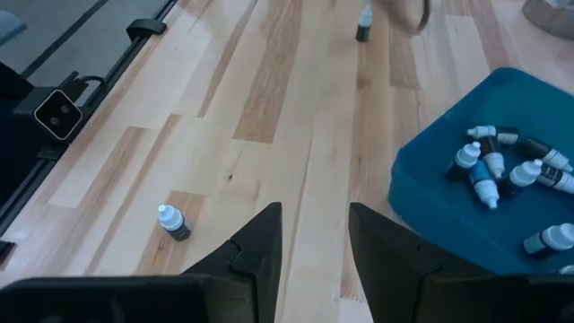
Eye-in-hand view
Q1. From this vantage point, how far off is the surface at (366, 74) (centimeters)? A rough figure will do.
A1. 39 cm

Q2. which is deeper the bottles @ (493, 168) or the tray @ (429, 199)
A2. the bottles

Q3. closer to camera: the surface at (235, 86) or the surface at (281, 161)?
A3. the surface at (281, 161)

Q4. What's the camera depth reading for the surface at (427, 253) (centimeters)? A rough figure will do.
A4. 7 cm

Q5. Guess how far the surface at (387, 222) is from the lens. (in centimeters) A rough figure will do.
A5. 9 cm

